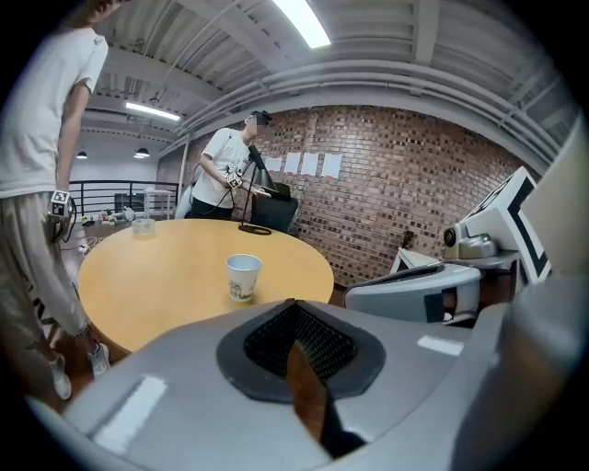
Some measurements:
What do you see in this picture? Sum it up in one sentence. Two people in white T-shirts are standing by a round yellowish table with a paper cup on it, in a room with a brick wall and exposed ceiling pipes.
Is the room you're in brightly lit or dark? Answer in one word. Bright
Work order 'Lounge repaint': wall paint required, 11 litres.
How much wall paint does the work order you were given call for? 11 litres
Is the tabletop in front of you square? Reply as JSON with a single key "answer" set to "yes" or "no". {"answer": "no"}
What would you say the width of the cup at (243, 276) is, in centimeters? 6.0 cm
